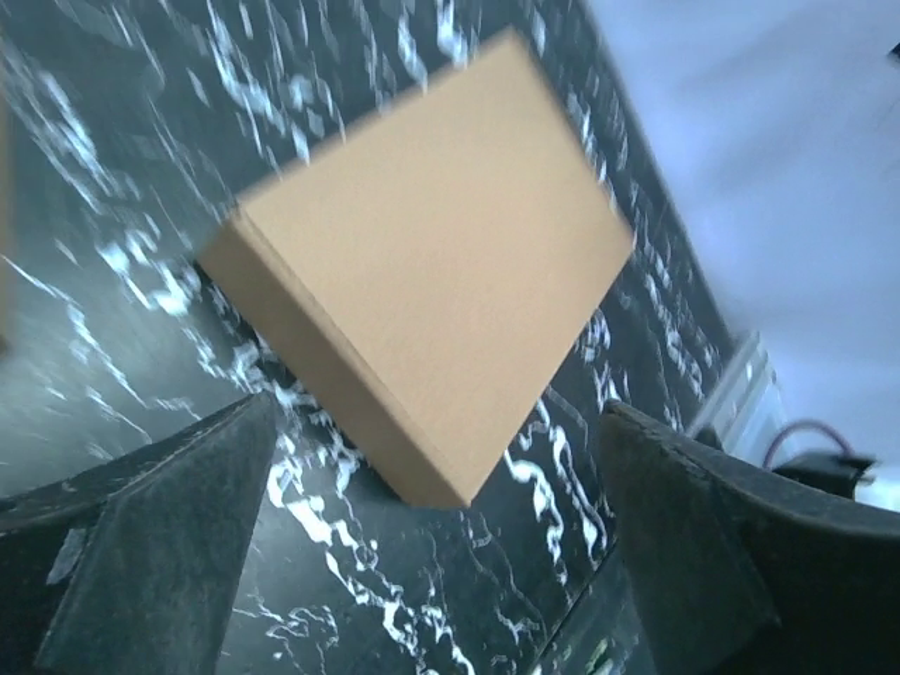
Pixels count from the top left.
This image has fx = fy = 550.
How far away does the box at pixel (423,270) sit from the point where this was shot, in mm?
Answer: 289 mm
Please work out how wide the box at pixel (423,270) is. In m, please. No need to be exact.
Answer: 0.18 m
